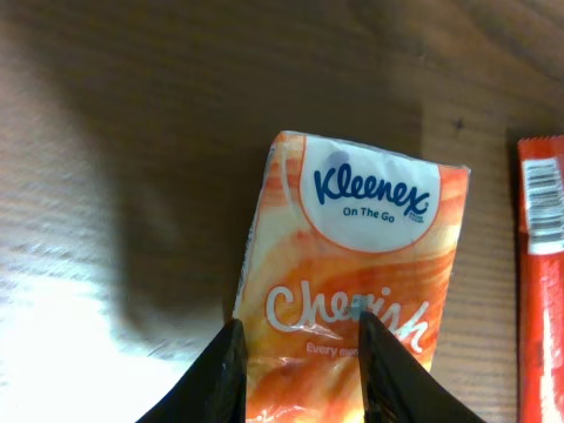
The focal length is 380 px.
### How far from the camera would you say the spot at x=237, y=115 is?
10.9 cm

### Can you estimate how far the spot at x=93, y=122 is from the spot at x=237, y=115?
3.8 cm

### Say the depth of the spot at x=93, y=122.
10.0 cm

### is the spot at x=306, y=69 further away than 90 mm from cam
yes

